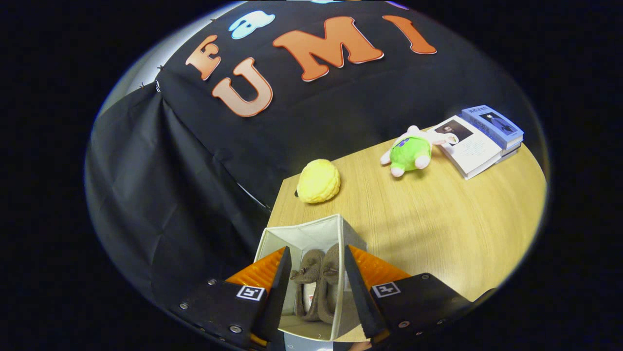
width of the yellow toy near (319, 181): 132 mm
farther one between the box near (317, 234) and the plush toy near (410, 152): the plush toy
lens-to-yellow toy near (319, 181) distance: 490 mm
